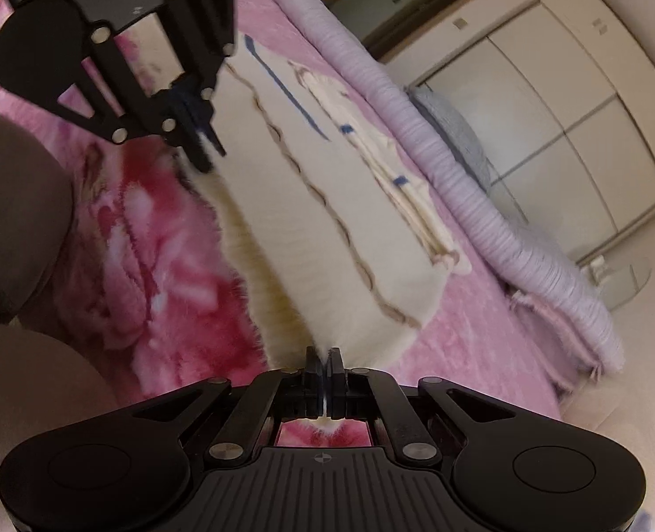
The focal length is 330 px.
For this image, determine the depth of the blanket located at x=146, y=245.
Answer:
15.4cm
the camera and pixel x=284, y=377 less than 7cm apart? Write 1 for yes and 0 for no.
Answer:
0
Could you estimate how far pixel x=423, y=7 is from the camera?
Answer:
263.8cm
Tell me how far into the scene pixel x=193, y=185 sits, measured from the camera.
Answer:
18.0cm
